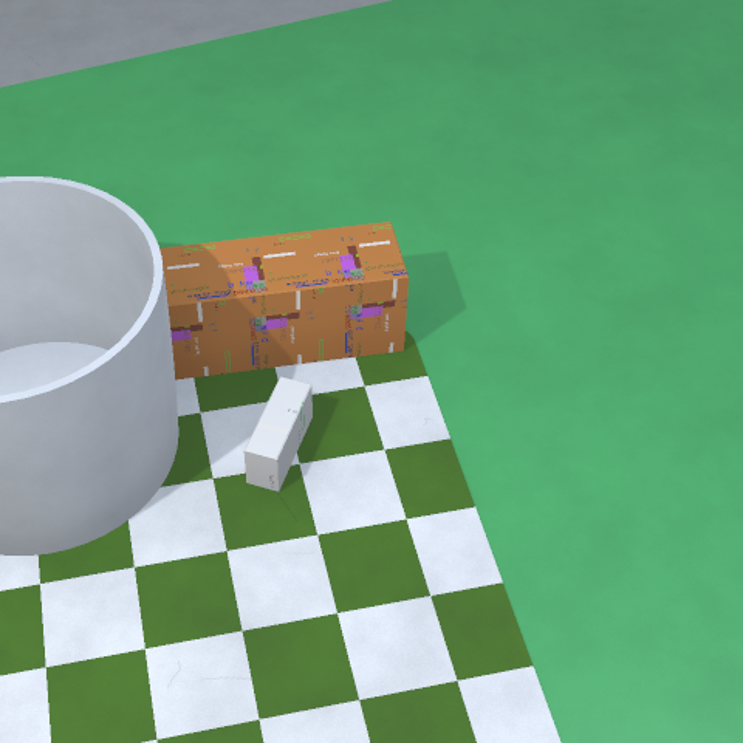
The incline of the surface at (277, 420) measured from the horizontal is 0°.
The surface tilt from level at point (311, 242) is 0°.
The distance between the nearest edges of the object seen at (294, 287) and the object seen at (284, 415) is 35 mm.
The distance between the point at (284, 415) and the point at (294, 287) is 80 mm.
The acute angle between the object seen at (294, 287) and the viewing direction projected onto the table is 77°.
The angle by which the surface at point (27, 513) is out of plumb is 2°.
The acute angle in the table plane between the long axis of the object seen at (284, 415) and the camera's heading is 16°.
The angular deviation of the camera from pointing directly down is 42°.
